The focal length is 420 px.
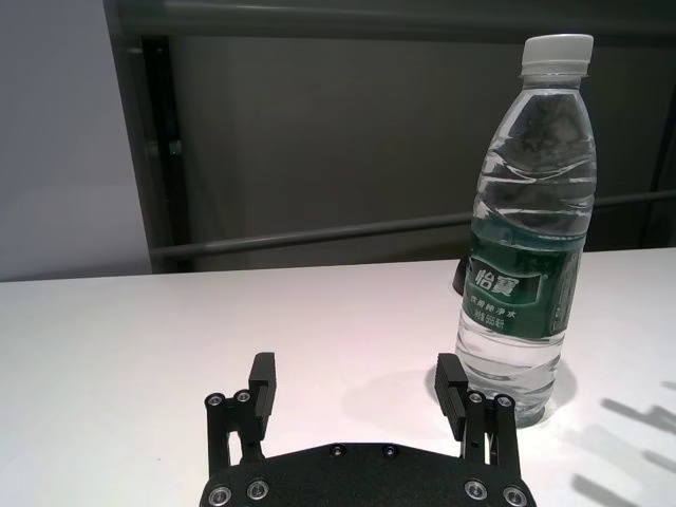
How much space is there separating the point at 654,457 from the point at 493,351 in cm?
10.6

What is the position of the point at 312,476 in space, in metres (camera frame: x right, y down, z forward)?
(-0.005, 0.054, 0.098)

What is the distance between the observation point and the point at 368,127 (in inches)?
33.22

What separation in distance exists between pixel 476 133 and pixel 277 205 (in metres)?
0.472

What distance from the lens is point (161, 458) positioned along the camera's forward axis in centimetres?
23.3

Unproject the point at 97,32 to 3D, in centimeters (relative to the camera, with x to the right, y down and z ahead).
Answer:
(-22.4, -20.9, 38.8)

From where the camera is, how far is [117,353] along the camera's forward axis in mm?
327

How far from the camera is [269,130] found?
31.18 inches

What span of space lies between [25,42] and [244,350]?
0.344m

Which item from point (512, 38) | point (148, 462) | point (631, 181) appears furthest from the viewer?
point (631, 181)

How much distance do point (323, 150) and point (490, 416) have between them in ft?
2.453

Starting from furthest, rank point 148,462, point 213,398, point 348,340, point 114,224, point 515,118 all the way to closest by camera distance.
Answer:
point 114,224 > point 348,340 > point 148,462 > point 515,118 > point 213,398

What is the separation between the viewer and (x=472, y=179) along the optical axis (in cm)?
95.9

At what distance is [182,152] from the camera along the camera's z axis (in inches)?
30.48

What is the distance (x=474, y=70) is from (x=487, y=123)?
117 millimetres

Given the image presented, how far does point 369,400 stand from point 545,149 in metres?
0.186

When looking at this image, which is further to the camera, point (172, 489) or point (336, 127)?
point (336, 127)

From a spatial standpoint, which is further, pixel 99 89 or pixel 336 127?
pixel 336 127

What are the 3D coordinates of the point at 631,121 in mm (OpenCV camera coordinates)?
(757, -334, 1046)

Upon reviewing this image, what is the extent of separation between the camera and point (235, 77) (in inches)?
29.24

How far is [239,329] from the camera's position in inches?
14.26

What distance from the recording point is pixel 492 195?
0.218 meters

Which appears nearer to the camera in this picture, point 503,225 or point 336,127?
point 503,225
